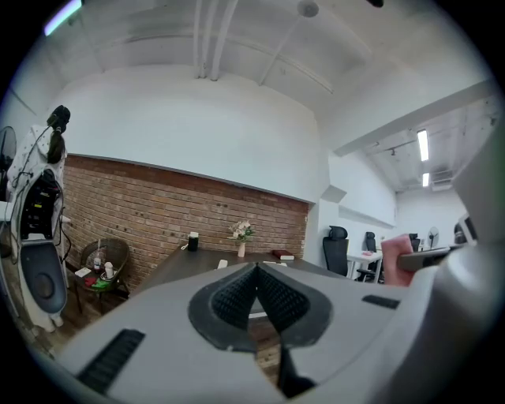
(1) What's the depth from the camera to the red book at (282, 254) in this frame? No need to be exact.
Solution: 1.10 m
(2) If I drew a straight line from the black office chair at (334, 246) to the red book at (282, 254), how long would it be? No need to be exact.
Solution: 0.69 m
